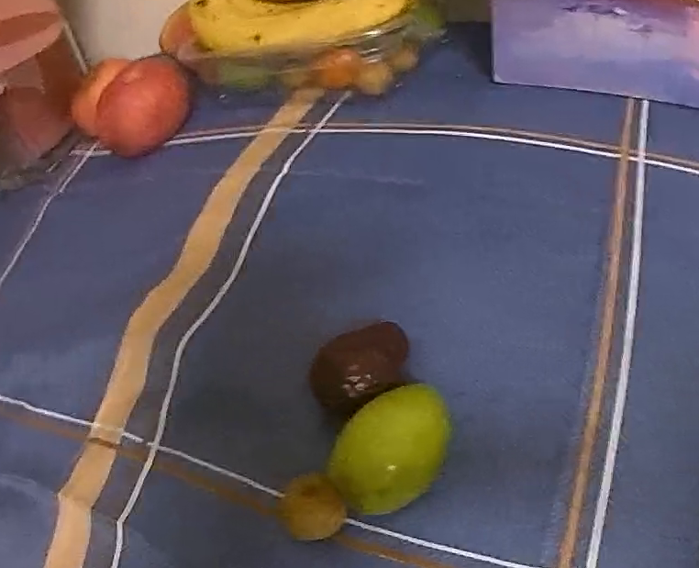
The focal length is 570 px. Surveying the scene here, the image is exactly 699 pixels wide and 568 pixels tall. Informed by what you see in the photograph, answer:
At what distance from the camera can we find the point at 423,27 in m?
0.363

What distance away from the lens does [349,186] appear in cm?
31.3

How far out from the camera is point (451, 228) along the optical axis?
273mm

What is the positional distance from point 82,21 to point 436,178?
1.584ft

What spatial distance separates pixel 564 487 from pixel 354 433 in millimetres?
79

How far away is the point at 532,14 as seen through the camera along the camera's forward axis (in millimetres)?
312

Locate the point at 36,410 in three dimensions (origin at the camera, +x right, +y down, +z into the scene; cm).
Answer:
(-18.6, 5.9, 28.6)

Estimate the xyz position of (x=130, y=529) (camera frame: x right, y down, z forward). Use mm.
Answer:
(-104, 101, 223)

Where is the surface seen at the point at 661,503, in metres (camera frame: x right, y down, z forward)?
(0.111, 0.077, 0.168)

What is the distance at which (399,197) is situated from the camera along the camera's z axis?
11.67 inches

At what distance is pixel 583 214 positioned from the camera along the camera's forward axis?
0.845ft

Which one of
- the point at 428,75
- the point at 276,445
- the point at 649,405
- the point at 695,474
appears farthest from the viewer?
the point at 428,75

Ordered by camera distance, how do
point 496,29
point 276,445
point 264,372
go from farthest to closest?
point 496,29 → point 264,372 → point 276,445

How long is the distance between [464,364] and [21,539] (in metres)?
0.243

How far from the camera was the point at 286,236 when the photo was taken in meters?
0.302

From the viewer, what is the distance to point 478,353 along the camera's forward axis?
0.226 metres

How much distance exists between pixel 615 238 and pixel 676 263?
3.1 cm

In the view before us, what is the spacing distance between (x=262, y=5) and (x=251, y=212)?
0.612ft

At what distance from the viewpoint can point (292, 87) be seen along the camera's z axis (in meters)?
0.409

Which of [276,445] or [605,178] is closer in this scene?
[276,445]

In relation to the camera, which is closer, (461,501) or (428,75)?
(461,501)

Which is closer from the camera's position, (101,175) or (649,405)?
(649,405)

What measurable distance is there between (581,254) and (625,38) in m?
0.161
